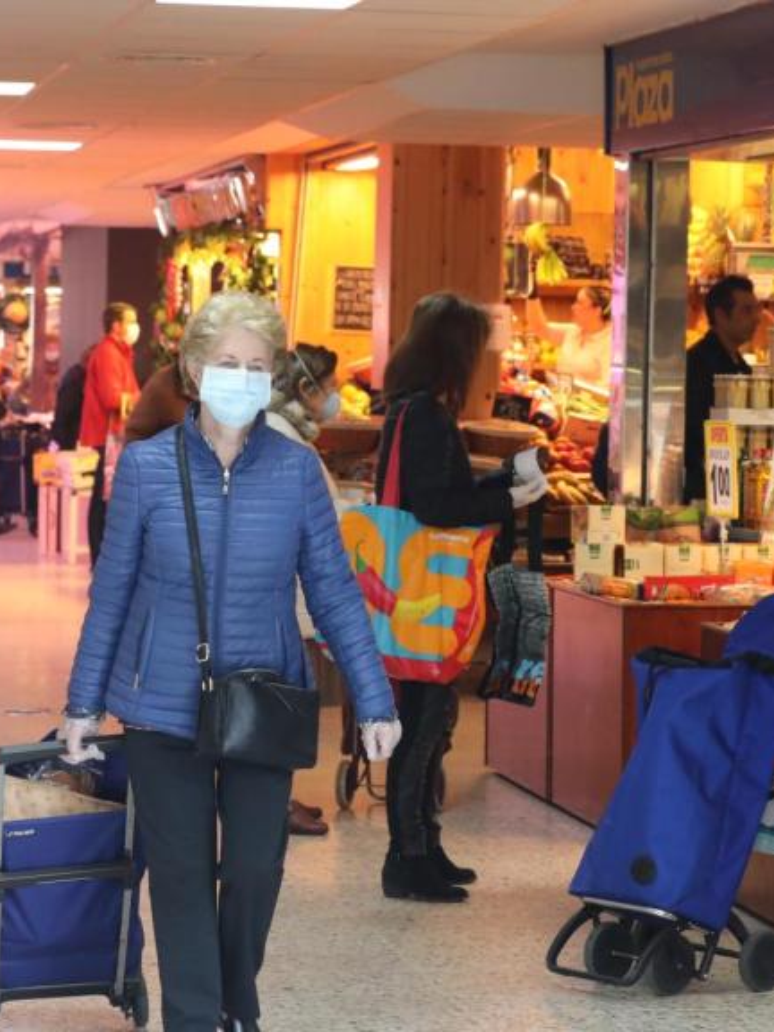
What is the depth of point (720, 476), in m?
8.23
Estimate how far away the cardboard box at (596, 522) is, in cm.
765.6
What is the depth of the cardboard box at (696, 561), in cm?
750.0
